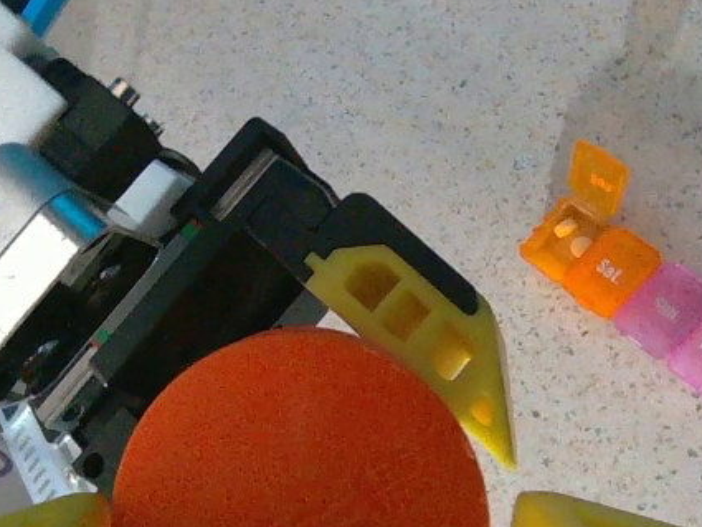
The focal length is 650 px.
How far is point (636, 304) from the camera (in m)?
0.294
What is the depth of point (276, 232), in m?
0.153
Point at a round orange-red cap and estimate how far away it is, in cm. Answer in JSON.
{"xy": [301, 524], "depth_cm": 8.0}
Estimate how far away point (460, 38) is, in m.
0.394
